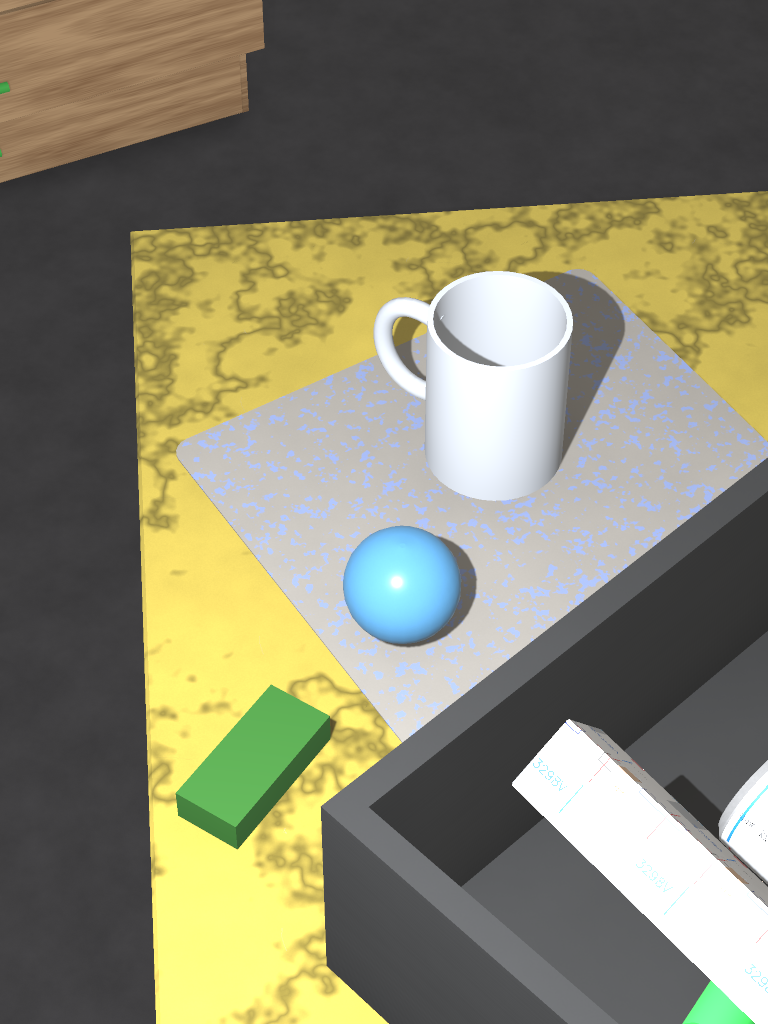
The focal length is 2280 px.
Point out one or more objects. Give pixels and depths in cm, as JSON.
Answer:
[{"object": "mug", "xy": [481, 405], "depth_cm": 111.8}, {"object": "ball", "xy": [402, 584], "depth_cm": 106.4}]

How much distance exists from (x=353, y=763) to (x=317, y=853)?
0.05 metres

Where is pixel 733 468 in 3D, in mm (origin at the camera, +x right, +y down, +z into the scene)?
(181, -23, 1183)

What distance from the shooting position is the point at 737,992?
845mm

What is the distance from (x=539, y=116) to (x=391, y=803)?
192.0 centimetres

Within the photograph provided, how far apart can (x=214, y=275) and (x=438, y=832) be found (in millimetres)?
438

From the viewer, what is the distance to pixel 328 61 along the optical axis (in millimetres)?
2801

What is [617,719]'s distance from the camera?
103.2 cm

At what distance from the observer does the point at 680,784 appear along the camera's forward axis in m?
1.05

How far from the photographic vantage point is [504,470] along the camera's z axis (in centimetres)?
115.1

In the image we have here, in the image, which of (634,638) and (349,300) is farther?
(349,300)

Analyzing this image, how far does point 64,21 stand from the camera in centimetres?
241.6

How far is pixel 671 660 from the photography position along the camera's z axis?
103.9cm

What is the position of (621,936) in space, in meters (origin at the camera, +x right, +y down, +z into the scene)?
(0.103, 0.185, 0.992)

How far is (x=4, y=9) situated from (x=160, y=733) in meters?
1.46

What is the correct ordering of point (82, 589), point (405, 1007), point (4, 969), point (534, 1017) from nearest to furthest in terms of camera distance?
point (534, 1017) < point (405, 1007) < point (4, 969) < point (82, 589)

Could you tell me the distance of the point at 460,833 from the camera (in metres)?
0.98

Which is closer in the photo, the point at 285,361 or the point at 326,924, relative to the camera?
the point at 326,924
